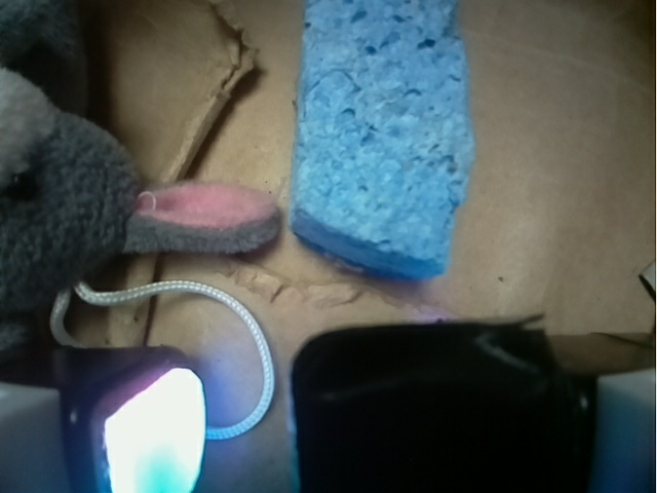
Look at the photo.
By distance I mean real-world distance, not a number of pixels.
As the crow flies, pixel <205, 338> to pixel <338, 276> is twenty-eight millimetres.
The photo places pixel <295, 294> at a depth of sixty-six millimetres.
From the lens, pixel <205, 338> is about sixty-five millimetres away.
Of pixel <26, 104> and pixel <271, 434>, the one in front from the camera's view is pixel <26, 104>.
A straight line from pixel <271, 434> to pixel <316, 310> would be twenty-five millimetres long.
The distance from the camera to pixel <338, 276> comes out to sixty-six millimetres.
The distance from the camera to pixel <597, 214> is sixty-four millimetres.
